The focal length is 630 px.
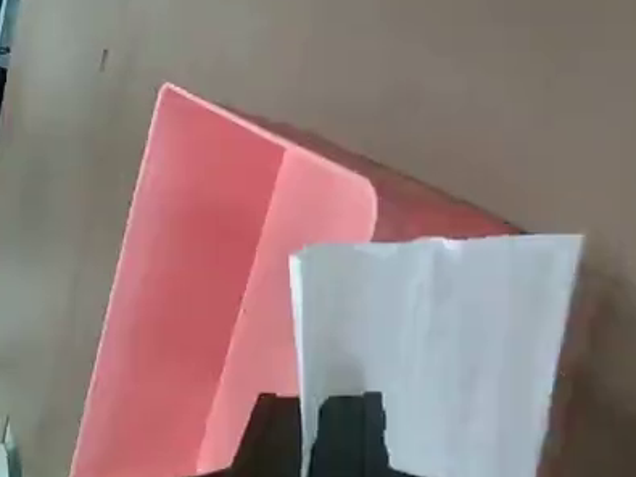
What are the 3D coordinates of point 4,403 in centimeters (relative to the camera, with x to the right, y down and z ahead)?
(-55.2, 29.1, 113.5)

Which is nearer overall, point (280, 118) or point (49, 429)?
point (280, 118)

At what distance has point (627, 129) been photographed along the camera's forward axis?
0.26m

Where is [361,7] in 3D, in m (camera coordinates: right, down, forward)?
(0.030, -0.158, 0.421)

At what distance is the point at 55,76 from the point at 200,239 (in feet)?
2.53

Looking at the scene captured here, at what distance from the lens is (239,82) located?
0.55 m

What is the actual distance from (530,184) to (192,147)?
0.23 m

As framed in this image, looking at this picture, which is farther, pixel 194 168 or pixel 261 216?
pixel 261 216

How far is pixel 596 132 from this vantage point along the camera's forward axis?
0.27 m

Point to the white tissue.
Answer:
(450, 339)

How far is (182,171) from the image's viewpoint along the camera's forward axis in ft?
1.43

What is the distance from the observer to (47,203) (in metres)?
1.04

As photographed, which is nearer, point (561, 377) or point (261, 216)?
point (561, 377)

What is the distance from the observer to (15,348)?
111.3 centimetres

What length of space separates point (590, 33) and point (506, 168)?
0.07m

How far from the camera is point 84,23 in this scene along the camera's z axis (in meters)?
0.97

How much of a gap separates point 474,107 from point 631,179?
10.1 cm

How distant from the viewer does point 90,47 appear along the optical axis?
0.93 m
